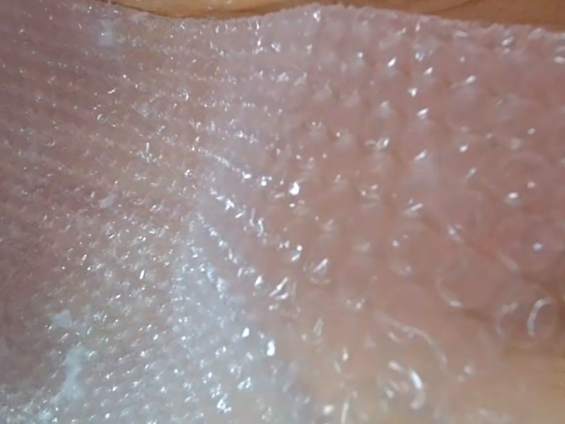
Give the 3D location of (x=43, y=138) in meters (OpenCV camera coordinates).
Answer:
(-0.117, -0.034, 0.250)

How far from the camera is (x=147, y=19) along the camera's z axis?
0.230 meters

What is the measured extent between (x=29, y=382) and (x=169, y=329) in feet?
0.288

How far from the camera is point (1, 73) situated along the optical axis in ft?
0.890

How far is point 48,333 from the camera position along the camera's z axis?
234 millimetres

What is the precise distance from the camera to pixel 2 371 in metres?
0.246

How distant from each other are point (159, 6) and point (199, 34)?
2.8cm

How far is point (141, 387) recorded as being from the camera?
203 millimetres

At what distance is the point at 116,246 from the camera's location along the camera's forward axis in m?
0.219

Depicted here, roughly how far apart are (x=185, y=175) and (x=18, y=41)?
0.438 ft

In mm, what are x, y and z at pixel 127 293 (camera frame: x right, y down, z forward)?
(-66, 34, 213)

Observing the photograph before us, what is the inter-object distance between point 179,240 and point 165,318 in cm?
3.1

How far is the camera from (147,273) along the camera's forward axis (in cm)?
20.9

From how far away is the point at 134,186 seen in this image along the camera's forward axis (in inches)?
8.59

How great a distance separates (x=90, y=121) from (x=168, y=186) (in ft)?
0.191

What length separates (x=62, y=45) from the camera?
251mm

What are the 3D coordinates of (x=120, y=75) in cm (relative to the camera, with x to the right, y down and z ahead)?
(-7.5, -6.0, 23.2)

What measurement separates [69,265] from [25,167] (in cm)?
5.7
